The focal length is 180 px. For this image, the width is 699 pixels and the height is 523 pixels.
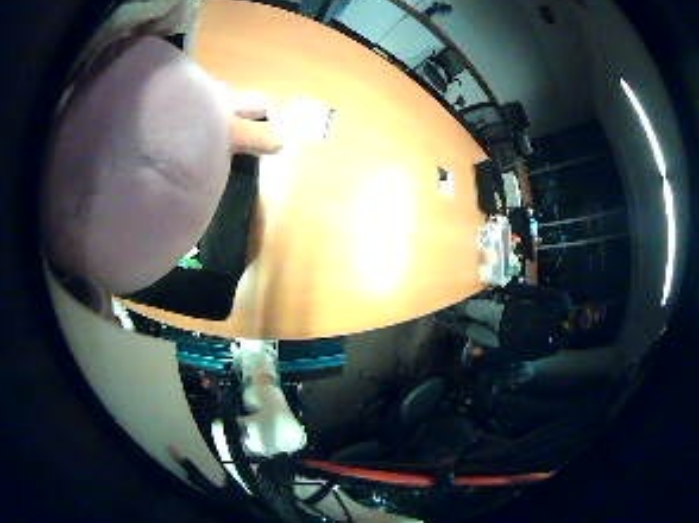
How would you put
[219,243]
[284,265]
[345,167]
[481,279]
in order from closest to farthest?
[219,243]
[284,265]
[345,167]
[481,279]

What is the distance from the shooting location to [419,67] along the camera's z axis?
1.391m

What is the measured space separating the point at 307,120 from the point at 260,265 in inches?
19.04

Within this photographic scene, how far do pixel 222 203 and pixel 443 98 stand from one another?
342.0 centimetres

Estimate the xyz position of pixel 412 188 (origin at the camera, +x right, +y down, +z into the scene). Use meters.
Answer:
(0.282, -0.312, 0.706)

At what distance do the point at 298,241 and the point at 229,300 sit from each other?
32.3cm

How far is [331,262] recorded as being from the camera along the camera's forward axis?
0.557 metres

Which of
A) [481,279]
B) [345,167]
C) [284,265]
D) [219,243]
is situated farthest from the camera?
[481,279]

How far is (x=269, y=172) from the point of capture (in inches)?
17.07

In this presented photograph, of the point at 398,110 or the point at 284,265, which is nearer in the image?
the point at 284,265

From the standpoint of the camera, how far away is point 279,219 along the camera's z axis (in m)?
0.467

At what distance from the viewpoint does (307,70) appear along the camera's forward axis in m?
0.409

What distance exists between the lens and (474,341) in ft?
4.122

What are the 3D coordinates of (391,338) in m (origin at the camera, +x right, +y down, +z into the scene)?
(0.409, 0.814, 1.799)

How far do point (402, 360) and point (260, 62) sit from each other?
2601 millimetres

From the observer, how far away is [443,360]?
2.364m

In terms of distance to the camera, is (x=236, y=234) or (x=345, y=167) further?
(x=345, y=167)

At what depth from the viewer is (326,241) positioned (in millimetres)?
542

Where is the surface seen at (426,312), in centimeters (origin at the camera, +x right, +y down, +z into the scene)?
(35.7, 25.8, 80.9)

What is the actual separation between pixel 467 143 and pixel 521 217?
3.040ft

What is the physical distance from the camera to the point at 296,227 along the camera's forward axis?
0.493m

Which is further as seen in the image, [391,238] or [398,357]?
[398,357]

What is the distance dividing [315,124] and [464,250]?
1055 mm
